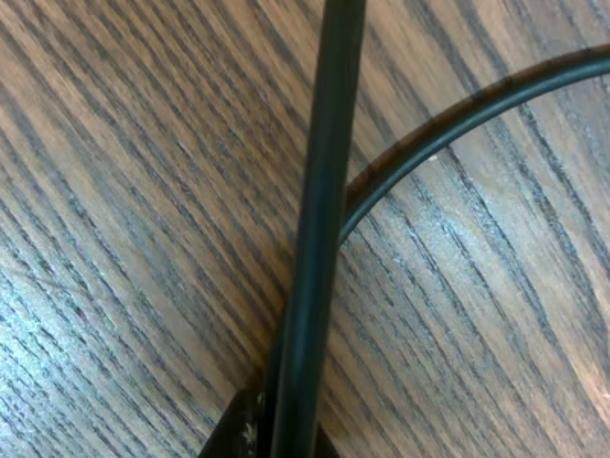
what depth is point [235, 14] at
Give it in cm. Answer: 8.2
What's the distance from my viewpoint to point [203, 379]? Give it in cm. Answer: 9.4
How far into the scene is point [190, 329], counting from the camera? Give it in cm. Answer: 9.2
Taking depth into account, what's the distance between point [203, 379] and point [426, 368]? Give it in cm. Answer: 4.4
Please determine how far apart point [434, 200] and point [235, 14] are. Give it in cm. Answer: 4.7
distance camera point [253, 407]
Give it in cm. Answer: 8.5
Give me the range from the camera to point [384, 32]. Give it in cm. Answer: 8.4
